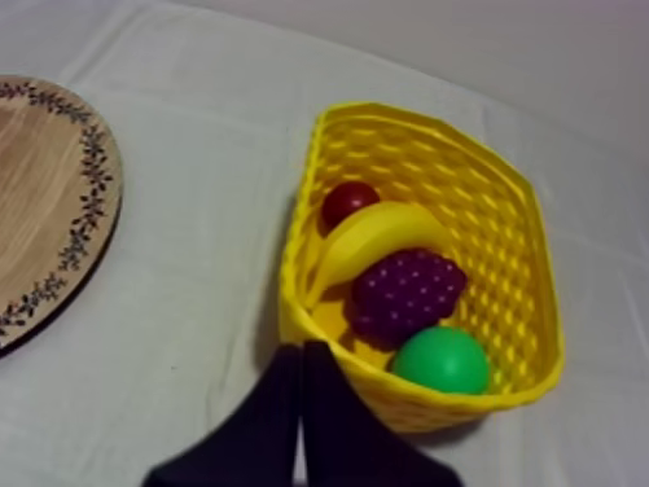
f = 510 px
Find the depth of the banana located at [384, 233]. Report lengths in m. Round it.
0.35 m.

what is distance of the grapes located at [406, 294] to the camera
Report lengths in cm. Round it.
33 cm.

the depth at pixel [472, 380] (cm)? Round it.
29 cm.

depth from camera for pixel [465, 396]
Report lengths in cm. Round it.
23 cm.

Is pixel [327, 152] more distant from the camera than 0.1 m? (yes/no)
Yes.

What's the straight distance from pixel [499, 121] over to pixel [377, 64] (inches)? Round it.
7 in.

